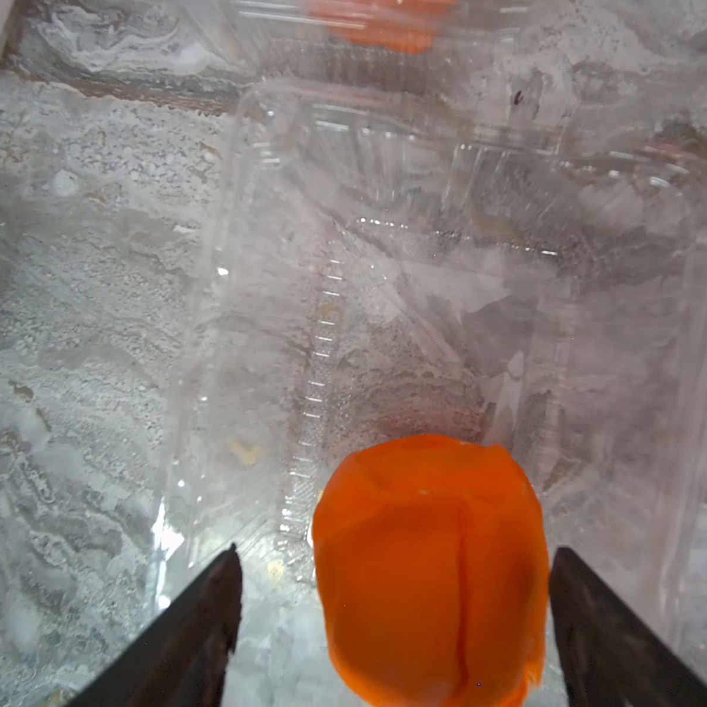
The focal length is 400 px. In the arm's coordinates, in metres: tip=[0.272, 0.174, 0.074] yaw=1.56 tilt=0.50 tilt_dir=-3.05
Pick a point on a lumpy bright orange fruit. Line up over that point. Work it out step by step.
Lumpy bright orange fruit: pixel (426, 531)
Where the gripper would land: (391, 570)
Gap right in the image ≈ 0.008 m
Gap up in the image ≈ 0.008 m
Image right, in the arm's axes = (cos(yaw), sin(yaw)) = (cos(1.56), sin(1.56)) = (0.011, 1.000)
Image up, in the arm's axes = (-sin(yaw), cos(yaw)) = (-1.000, 0.011)
Move = gap right × image right + gap up × image up = 0.008 × (0.011, 1.000) + 0.008 × (-1.000, 0.011) = (-0.008, 0.008) m
Goal = tip + move = (0.272, 0.174) + (-0.008, 0.008) = (0.264, 0.182) m
Length of the move = √((-0.008)² + 0.008²) = 0.011 m
Lined up to begin with (within 0.02 m)? 0.011 < 0.02, so yes
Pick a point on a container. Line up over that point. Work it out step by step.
Container: pixel (458, 278)
Where the gripper would land: (391, 570)
Gap right in the image ≈ 0.022 m
Gap up in the image ≈ 0.078 m
Image right, in the arm's axes = (cos(yaw), sin(yaw)) = (cos(1.56), sin(1.56)) = (0.011, 1.000)
Image up, in the arm's axes = (-sin(yaw), cos(yaw)) = (-1.000, 0.011)
Move = gap right × image right + gap up × image up = 0.022 × (0.011, 1.000) + 0.078 × (-1.000, 0.011) = (-0.078, 0.023) m
Goal = tip + move = (0.272, 0.174) + (-0.078, 0.023) = (0.194, 0.197) m
Length of the move = √((-0.078)² + 0.023²) = 0.081 m
Lined up to begin with (within 0.02 m)? 0.081 ≥ 0.02, so no
